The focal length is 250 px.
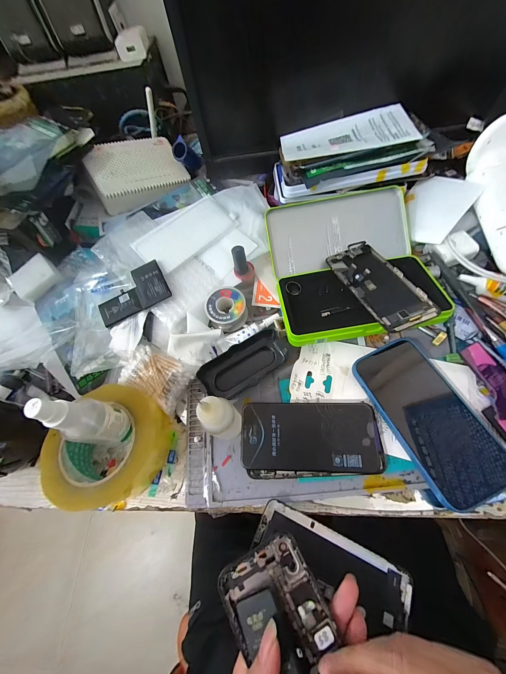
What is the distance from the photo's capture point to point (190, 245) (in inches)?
14.26

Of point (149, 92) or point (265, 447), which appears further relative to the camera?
point (149, 92)

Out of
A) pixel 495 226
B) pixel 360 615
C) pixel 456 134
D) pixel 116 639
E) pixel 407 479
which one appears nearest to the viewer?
pixel 360 615

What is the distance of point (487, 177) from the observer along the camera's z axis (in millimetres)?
317

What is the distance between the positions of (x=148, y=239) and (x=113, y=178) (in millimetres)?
107

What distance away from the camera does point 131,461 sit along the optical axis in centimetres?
25.0

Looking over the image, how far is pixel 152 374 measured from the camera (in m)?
0.303

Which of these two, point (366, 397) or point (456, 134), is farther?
point (456, 134)

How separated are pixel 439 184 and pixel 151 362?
457 mm

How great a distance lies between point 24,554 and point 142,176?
1.318 meters

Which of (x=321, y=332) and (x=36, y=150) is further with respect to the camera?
(x=36, y=150)

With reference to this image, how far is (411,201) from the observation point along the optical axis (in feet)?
1.195

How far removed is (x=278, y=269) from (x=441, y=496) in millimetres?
307

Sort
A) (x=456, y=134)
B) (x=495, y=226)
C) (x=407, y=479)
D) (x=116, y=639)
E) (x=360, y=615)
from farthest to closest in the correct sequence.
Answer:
(x=116, y=639)
(x=456, y=134)
(x=495, y=226)
(x=407, y=479)
(x=360, y=615)

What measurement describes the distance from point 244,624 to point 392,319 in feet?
0.981

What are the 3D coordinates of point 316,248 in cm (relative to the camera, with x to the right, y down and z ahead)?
(9.0, -12.7, 35.6)

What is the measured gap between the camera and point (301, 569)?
20.3cm

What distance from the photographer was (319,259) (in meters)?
0.356

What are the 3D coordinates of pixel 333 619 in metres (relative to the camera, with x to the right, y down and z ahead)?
(0.062, 0.217, 0.191)

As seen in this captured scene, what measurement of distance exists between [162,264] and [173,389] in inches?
6.80

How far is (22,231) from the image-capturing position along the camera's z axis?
0.334 meters

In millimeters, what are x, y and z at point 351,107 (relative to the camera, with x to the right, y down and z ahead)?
(157, -367, 399)

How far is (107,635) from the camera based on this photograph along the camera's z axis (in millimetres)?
758
